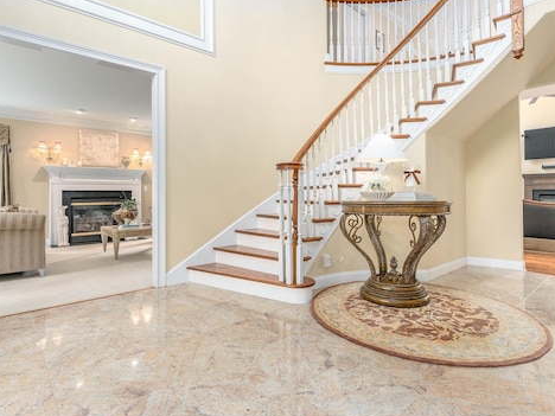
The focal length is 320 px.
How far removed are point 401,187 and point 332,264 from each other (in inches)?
43.9

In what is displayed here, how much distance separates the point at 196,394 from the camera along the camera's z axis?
1.50 metres

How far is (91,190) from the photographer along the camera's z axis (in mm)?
6805

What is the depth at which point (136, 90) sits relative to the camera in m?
5.09

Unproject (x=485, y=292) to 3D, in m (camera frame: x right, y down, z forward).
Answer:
(1.96, 0.78, 3.02)

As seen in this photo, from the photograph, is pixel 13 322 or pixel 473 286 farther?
pixel 473 286

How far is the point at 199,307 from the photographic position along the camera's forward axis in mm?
2651

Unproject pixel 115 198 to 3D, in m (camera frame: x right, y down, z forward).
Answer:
(-3.60, -0.23, 7.15)

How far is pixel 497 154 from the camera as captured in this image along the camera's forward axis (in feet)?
13.1

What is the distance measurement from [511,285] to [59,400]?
149 inches

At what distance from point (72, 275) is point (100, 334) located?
2073 millimetres

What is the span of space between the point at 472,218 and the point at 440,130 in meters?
1.45

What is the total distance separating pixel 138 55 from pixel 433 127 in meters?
3.07

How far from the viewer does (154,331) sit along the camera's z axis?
7.23 ft

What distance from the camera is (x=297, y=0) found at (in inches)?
169

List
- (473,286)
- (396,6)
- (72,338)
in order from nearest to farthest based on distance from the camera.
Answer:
(72,338)
(473,286)
(396,6)

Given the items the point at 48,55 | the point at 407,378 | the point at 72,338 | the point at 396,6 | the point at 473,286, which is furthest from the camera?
the point at 396,6

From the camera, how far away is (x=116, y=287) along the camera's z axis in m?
3.29

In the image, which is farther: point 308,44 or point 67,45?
point 308,44

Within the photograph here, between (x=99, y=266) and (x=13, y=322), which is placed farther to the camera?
(x=99, y=266)

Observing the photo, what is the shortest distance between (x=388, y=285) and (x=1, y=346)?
269cm

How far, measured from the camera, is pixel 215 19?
3565mm

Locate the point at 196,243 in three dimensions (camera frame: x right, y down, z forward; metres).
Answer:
(-0.87, 0.37, 3.48)
